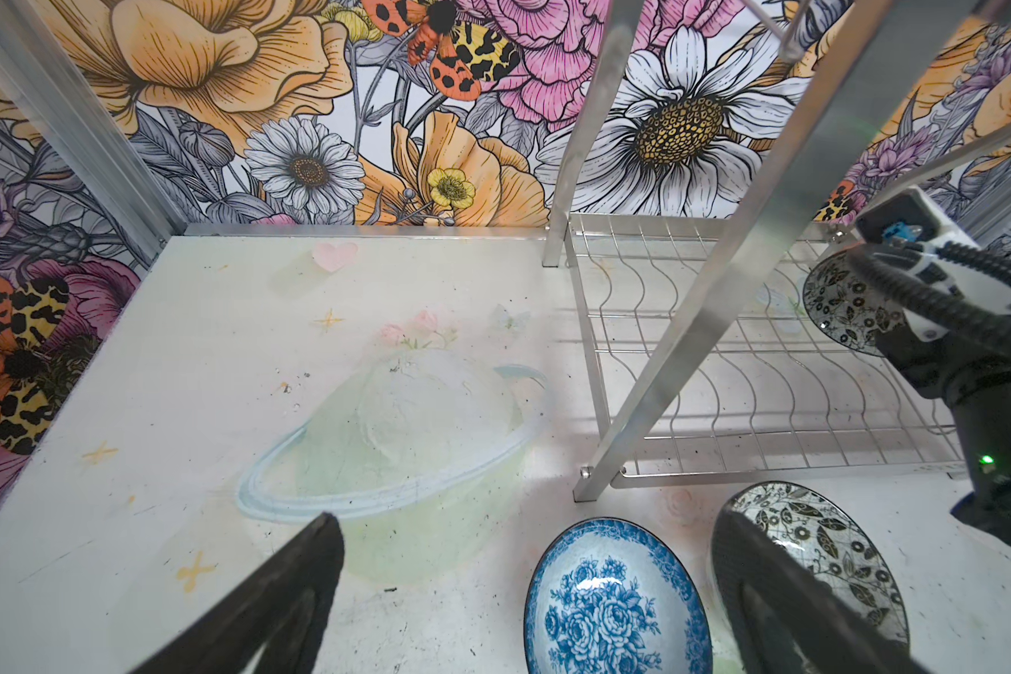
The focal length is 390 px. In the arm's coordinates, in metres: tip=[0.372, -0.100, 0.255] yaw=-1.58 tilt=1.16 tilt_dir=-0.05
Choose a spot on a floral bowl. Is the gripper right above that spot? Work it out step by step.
Floral bowl: at (615, 613)
Where the gripper would land: (496, 620)
Gap right in the picture ≈ 0.087 m
Gap up in the picture ≈ 0.003 m
Picture right, in the arm's axes = (cos(yaw), sin(yaw)) = (cos(-1.58), sin(-1.58)) = (-0.009, -1.000)
Picture up, in the arm's axes = (-sin(yaw), cos(yaw)) = (1.000, -0.009)
Move = gap right × picture right + gap up × picture up = 0.087 × (-0.009, -1.000) + 0.003 × (1.000, -0.009) = (0.002, -0.087) m
Target = tip + move = (0.372, -0.100) + (0.002, -0.087) = (0.374, -0.187) m
Length of the move = √(0.002² + (-0.087)²) = 0.087 m
Lined up (within 0.02 m)? 0.087 ≥ 0.02, so no
